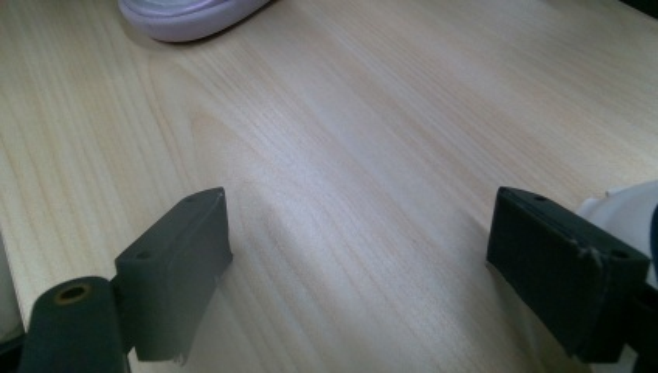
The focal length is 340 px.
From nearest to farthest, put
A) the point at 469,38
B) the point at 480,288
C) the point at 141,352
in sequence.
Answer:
the point at 141,352 < the point at 480,288 < the point at 469,38

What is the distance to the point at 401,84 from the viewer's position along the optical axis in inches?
5.42

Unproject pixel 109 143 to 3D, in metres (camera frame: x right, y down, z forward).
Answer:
(-0.082, -0.016, 0.126)

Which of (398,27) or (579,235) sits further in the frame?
(398,27)

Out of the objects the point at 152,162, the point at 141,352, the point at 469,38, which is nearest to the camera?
the point at 141,352

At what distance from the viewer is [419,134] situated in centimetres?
12.6

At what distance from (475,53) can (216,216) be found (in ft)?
0.42

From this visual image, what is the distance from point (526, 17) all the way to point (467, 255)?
12.3 cm

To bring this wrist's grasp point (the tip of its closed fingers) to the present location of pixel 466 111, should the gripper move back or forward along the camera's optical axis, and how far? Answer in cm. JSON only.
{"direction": "forward", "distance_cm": 1.8}

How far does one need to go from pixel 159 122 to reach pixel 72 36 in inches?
2.93

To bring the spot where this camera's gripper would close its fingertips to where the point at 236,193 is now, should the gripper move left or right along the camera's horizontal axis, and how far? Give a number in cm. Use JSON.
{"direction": "left", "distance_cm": 4.0}

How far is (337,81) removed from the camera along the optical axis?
0.458ft

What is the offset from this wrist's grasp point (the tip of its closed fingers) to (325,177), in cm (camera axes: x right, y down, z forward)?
(-1.0, -0.9, 0.5)

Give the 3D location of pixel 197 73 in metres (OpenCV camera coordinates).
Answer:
(-0.056, -0.048, 0.143)

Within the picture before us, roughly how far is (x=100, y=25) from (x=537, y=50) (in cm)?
20.1

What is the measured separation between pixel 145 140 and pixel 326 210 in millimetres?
75

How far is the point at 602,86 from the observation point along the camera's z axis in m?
0.14

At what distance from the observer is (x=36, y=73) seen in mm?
145

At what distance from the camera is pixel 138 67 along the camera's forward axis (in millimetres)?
145

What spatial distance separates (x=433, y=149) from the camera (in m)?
0.12

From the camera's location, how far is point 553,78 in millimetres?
137

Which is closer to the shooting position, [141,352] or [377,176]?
[141,352]

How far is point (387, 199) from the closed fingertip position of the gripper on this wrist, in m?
0.01

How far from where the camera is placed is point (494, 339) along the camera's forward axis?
0.300ft

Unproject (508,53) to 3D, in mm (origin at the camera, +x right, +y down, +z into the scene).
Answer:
(78, -57, 145)

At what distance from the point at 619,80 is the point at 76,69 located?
0.23 m

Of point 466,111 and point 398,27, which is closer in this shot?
point 466,111
